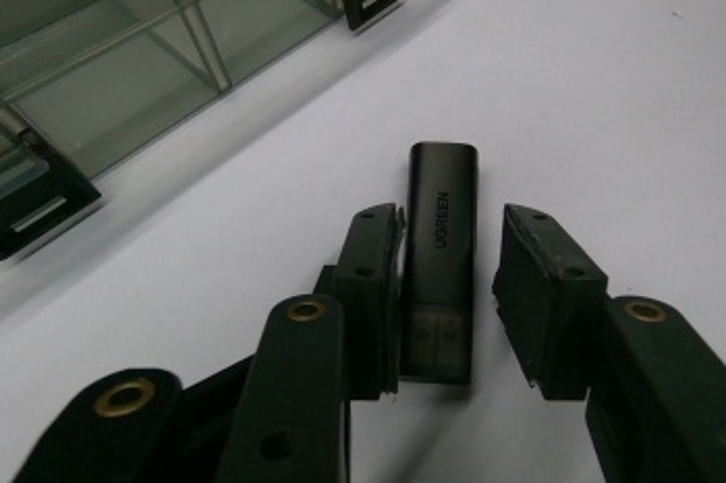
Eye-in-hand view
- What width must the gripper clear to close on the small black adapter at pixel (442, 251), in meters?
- 0.014 m
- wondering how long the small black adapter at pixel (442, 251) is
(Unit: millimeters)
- 56 mm
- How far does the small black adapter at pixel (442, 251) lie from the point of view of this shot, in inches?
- 3.9 in
